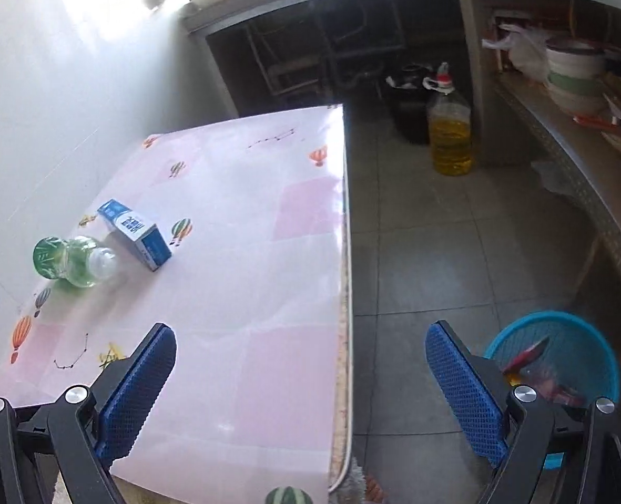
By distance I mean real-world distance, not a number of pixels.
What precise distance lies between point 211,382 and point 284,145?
36.0 centimetres

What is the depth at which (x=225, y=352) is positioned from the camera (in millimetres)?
244

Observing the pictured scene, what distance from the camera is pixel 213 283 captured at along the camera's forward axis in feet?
1.003

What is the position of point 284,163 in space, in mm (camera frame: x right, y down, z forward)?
(-35, -121, 429)

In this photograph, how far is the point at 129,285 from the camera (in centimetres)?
34.5

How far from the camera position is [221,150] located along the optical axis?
1.747ft

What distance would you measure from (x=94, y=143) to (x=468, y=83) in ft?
3.877

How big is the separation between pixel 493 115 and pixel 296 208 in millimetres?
868

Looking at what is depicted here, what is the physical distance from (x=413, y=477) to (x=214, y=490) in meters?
0.496

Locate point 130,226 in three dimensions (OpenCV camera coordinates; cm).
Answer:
(-21.8, -2.9, 34.8)

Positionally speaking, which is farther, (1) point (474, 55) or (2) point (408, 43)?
(2) point (408, 43)

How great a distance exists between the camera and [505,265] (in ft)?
2.402

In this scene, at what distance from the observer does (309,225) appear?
1.057 feet

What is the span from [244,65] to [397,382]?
4.728ft

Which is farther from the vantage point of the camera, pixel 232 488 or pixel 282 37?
pixel 282 37

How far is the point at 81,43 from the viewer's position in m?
0.543

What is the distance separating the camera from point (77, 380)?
0.259 meters

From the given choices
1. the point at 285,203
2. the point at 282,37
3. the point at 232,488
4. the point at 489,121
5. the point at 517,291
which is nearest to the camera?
the point at 232,488

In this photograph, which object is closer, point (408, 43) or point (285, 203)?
point (285, 203)

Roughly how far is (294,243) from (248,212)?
0.091 m

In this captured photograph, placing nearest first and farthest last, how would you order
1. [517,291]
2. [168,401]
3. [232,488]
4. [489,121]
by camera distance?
[232,488] → [168,401] → [517,291] → [489,121]

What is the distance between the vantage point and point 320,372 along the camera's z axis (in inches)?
8.31

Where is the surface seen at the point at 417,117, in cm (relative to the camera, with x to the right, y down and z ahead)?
(40.3, -49.7, 108.6)
